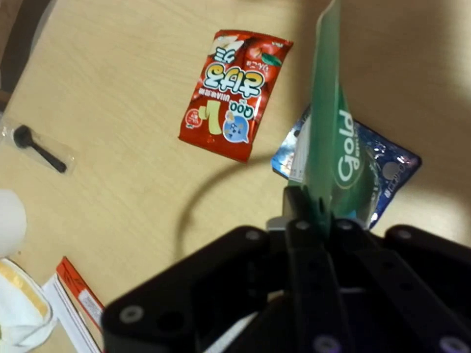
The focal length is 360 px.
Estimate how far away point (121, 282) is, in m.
0.454
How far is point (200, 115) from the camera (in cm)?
42.7
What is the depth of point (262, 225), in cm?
38.9
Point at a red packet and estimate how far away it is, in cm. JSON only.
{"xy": [236, 96], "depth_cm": 40.5}
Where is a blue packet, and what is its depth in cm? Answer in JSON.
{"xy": [390, 154], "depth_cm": 34.2}
